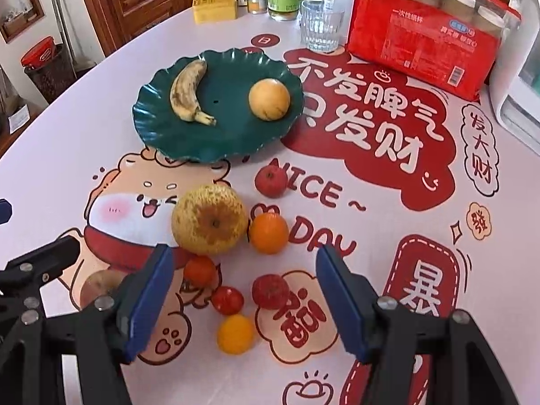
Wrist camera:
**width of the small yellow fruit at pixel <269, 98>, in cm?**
About 5.3 cm.

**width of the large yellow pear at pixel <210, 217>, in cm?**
About 6.9 cm.

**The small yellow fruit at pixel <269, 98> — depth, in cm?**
About 32.7 cm.

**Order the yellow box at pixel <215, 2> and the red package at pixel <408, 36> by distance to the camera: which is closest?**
The red package.

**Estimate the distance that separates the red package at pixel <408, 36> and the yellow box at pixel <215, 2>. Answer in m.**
About 0.428 m.

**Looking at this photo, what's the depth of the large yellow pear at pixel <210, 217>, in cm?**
About 23.1 cm.

